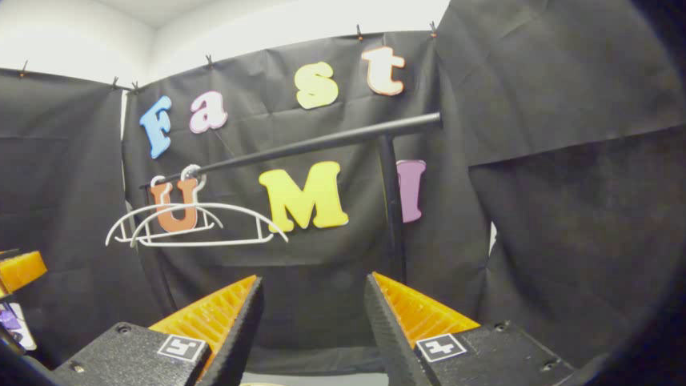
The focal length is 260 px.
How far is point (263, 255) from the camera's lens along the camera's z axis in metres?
1.065

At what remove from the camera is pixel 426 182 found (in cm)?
107.1

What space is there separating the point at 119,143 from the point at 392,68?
1.423 m

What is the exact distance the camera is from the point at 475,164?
0.992 meters

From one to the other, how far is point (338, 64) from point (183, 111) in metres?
0.802

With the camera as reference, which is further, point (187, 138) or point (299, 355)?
point (299, 355)

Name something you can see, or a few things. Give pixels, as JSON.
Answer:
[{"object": "black rail", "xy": [311, 143]}]

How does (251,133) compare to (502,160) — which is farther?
(251,133)

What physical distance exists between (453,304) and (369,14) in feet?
6.201

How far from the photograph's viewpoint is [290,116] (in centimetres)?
104.9

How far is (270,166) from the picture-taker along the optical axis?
3.412ft

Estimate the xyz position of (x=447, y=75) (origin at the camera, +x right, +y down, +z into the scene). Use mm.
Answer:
(525, -628, 1052)

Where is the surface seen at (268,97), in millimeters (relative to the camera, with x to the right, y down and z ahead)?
(-329, -490, 1047)

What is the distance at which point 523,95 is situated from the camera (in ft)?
1.993

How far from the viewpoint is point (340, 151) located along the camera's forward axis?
3.436ft

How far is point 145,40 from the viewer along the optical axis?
1286mm

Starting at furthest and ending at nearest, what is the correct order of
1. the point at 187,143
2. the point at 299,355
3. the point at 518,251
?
the point at 299,355
the point at 187,143
the point at 518,251

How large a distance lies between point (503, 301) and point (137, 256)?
5.719 feet
